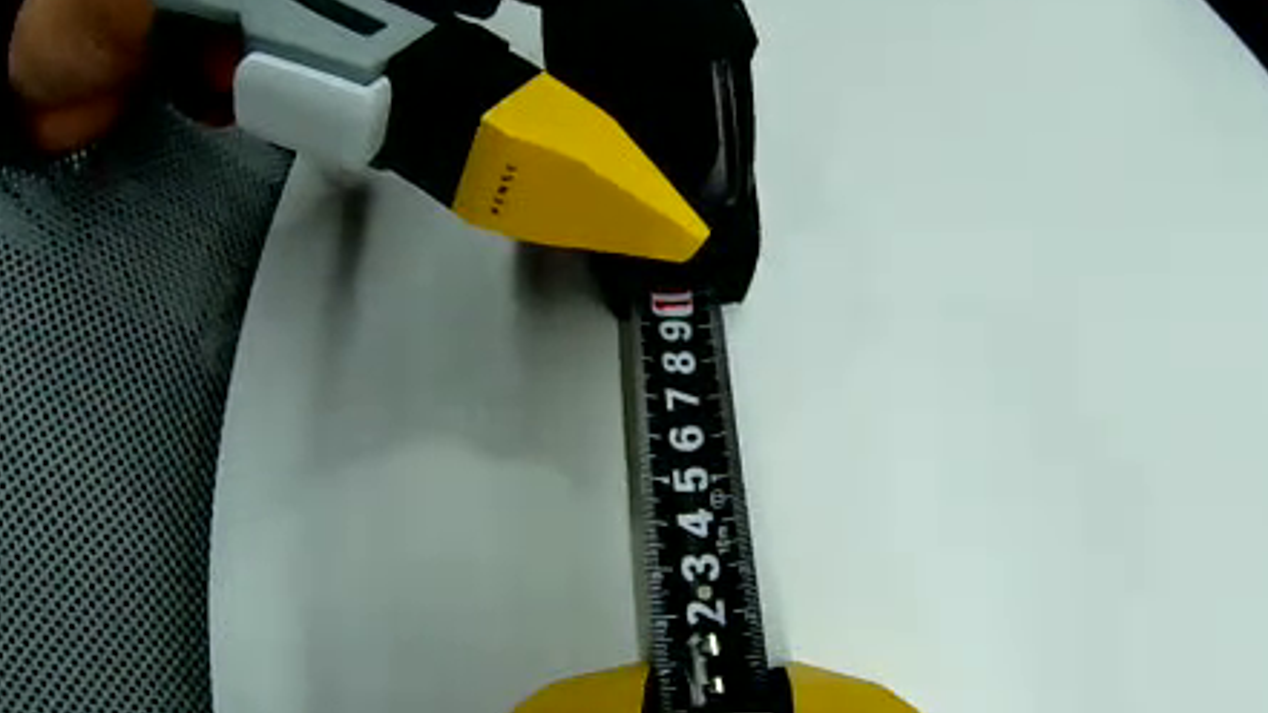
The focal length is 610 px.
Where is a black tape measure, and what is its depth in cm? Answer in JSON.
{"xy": [705, 645], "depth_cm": 10.7}
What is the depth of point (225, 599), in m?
0.128
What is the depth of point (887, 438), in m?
0.149
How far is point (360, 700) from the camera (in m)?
0.120
